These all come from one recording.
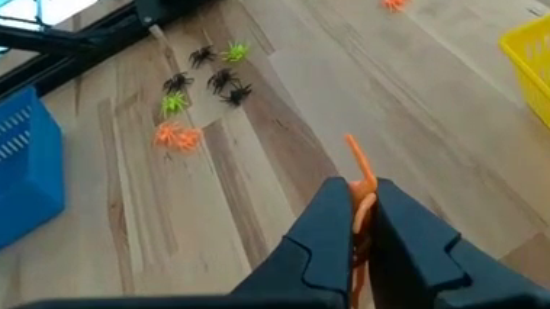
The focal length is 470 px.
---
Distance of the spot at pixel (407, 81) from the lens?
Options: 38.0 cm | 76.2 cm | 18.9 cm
38.0 cm
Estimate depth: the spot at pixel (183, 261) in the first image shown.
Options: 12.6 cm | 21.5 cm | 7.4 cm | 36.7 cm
36.7 cm
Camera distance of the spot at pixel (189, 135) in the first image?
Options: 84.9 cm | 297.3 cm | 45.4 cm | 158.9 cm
45.4 cm
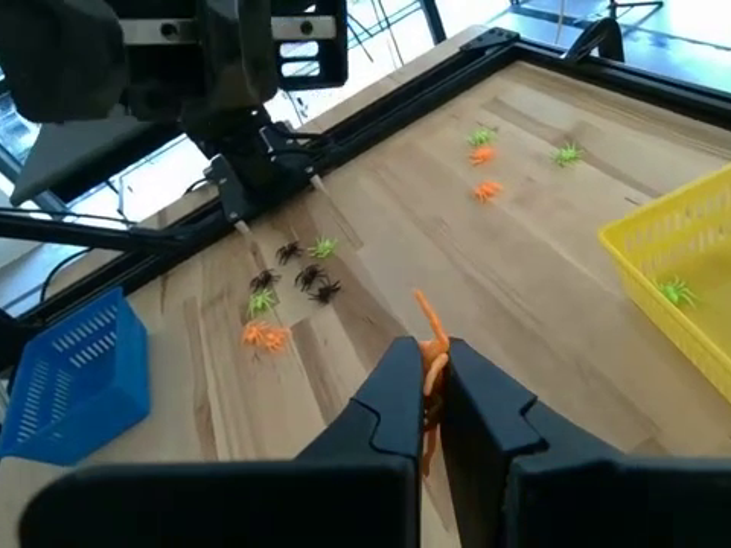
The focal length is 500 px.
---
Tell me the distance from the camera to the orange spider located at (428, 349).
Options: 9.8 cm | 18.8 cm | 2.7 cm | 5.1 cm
9.8 cm
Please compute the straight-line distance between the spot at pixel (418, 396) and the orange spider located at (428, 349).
2.3 cm
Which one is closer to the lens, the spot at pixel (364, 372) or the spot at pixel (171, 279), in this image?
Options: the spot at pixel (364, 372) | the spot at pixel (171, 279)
the spot at pixel (364, 372)
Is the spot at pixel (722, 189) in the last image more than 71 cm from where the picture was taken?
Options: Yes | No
No
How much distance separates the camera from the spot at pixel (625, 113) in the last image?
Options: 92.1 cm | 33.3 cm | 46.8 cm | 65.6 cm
46.8 cm
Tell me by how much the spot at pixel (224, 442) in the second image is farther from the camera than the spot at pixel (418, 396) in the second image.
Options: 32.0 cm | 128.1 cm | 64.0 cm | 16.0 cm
32.0 cm
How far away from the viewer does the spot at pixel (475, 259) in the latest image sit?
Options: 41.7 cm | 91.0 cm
41.7 cm
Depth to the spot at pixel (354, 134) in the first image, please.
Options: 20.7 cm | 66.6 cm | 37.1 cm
37.1 cm
